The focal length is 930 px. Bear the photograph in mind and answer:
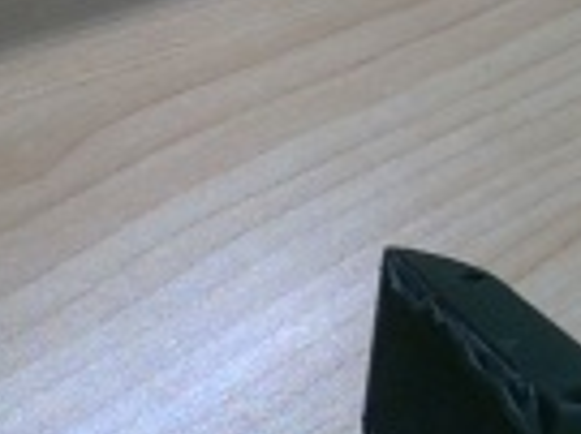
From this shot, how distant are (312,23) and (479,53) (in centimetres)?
4.4

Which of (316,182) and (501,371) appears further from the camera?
(316,182)

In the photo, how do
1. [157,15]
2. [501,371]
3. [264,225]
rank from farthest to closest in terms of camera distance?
[157,15], [264,225], [501,371]

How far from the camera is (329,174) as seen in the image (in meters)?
0.21

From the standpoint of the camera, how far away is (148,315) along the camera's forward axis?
0.17m

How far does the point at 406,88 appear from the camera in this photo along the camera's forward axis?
0.24 metres

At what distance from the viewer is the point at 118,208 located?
7.30 inches

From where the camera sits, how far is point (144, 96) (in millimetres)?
207

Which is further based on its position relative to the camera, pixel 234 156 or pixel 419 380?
pixel 234 156

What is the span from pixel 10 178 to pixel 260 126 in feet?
0.19

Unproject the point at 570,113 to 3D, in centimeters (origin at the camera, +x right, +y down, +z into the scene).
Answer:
(6.6, -2.4, 25.0)

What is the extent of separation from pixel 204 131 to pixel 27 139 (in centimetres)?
3.9

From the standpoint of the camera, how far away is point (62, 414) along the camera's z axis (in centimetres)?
15.4

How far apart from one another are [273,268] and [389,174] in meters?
0.04

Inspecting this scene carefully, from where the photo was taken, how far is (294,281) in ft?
0.62

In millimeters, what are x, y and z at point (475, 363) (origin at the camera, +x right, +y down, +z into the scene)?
(17, 14, 92)

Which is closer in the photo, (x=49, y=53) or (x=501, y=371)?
(x=501, y=371)

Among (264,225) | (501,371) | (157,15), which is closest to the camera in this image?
(501,371)

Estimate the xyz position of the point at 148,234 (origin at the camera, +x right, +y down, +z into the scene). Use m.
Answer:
(-0.028, 0.003, 0.184)

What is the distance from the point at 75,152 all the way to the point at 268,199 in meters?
0.04

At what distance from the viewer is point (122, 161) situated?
19.4 centimetres

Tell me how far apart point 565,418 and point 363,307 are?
0.360 feet

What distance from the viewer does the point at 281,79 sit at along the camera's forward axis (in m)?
0.22
